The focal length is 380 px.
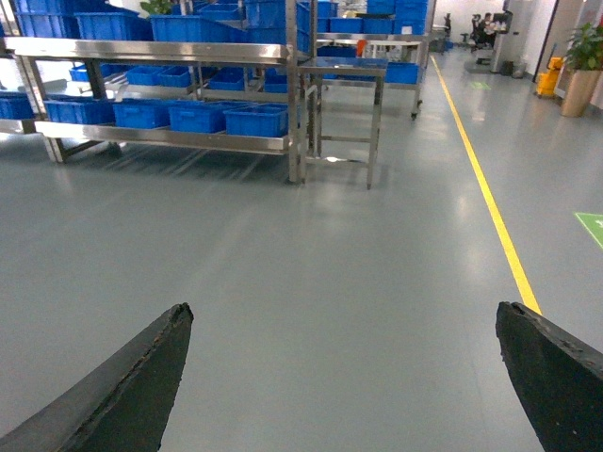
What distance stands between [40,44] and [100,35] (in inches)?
17.22

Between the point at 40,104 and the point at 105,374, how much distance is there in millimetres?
3378

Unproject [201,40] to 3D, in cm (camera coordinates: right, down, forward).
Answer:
(-63.3, -116.2, 224.7)

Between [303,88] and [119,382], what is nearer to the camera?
[119,382]

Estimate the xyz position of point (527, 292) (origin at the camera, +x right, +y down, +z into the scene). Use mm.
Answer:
(968, 256, 1658)

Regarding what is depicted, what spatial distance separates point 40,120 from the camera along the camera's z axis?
273.3 cm

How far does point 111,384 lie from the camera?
0.228 feet

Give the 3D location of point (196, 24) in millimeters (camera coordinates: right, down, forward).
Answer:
(-651, -1233, 2211)

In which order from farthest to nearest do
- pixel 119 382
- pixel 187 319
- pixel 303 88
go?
pixel 303 88
pixel 187 319
pixel 119 382

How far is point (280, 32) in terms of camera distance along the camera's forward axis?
2507 mm

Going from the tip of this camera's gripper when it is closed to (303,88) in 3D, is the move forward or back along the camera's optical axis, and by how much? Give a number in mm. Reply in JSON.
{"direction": "forward", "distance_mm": 2271}

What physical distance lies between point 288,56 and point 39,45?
5.515ft

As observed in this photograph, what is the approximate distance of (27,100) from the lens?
108.69 inches

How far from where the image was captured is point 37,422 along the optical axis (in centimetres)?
6.2

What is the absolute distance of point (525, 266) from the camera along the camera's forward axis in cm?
183.3

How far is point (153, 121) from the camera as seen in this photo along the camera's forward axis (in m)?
2.62

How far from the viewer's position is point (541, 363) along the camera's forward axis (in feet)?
0.27

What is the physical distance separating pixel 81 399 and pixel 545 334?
3.74 inches

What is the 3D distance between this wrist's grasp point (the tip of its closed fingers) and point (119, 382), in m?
0.05

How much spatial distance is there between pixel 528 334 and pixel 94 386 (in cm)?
9.1

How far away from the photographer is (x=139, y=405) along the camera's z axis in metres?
0.07

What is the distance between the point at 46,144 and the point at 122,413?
11.425ft

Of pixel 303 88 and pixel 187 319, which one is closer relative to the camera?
pixel 187 319

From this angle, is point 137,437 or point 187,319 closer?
point 137,437

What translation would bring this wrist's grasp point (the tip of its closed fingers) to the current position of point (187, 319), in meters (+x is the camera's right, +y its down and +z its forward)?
(-0.040, -0.001, -0.004)

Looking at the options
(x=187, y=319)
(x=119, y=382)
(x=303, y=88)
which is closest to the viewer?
(x=119, y=382)
